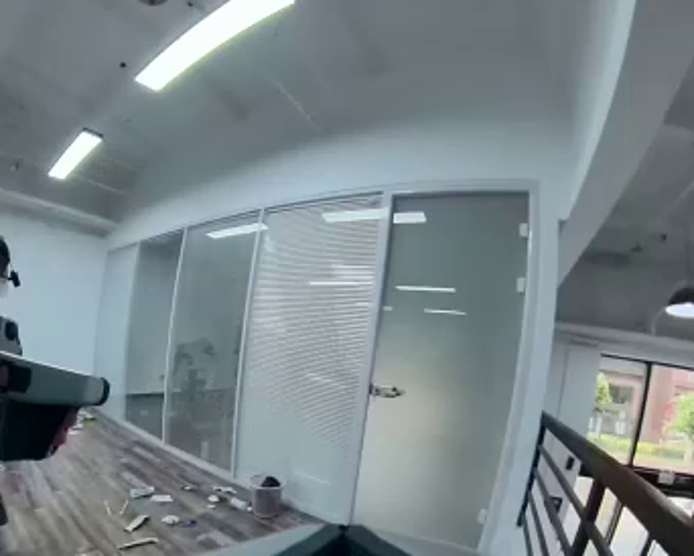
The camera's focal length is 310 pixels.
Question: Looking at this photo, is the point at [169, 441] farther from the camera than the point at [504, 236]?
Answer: yes

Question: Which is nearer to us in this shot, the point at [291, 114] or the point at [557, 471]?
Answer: The point at [557, 471] is closest.

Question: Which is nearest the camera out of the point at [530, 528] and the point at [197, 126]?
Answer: The point at [530, 528], it seems.

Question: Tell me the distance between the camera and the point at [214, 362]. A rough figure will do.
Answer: Close to 2.3 m.

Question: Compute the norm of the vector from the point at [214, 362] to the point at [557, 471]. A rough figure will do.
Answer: ~2.5 m

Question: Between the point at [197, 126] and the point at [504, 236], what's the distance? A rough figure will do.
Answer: About 3.1 m.

